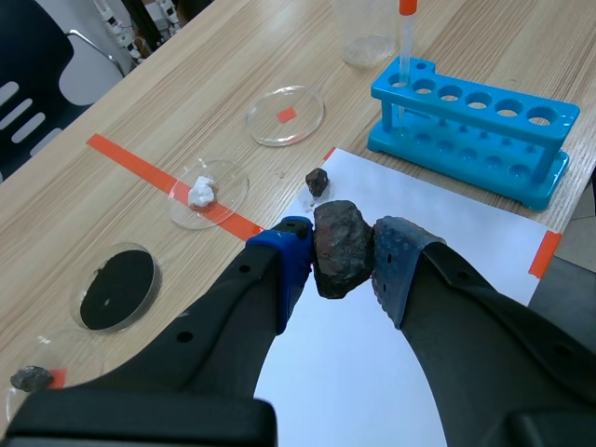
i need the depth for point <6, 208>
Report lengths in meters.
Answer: Looks like 0.458 m.
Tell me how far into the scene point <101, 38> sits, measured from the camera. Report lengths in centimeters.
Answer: Around 170.5 cm.
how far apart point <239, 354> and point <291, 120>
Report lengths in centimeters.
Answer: 36.4 cm or so.
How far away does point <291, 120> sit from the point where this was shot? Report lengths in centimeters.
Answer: That's 41.8 cm.
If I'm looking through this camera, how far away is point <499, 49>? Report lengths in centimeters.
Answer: Looks like 40.1 cm.
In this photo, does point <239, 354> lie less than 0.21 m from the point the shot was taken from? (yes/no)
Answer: Yes.
